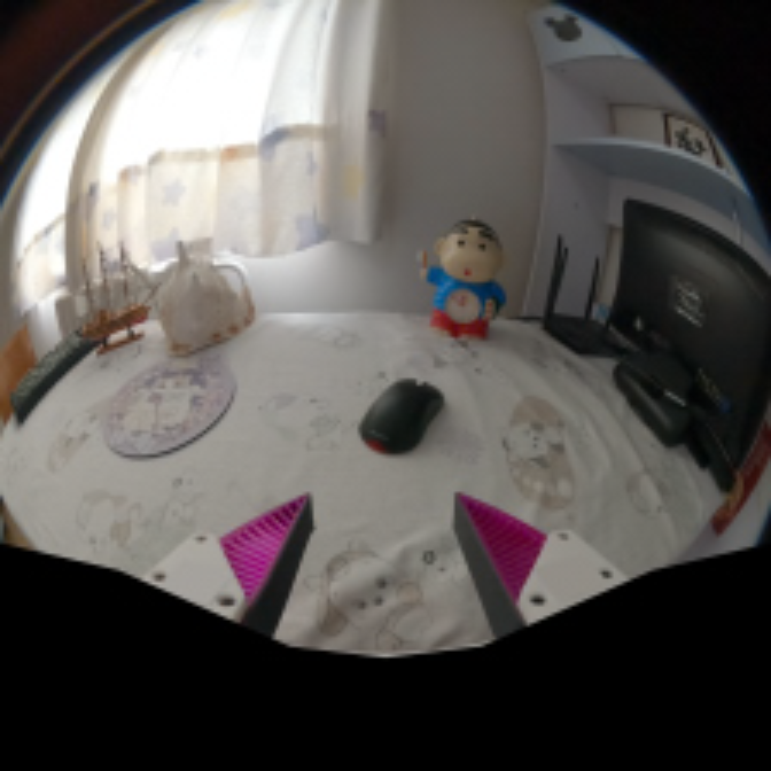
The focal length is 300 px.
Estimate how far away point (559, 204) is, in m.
0.655
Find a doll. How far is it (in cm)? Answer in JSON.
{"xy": [466, 297], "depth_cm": 50.2}
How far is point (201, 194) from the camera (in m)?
0.592
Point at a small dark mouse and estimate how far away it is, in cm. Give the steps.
Pixel: (397, 421)
Opposite edges: (375, 400), (424, 431)
Span in the image = sqrt((424 - 375)^2 + (431 - 400)^2) = 58 px
Physical span: about 6.5 cm
Distance = focal length * physical span / span in the image = 300 * 6.5 / 58 = 33.6 cm
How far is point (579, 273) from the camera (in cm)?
78.1
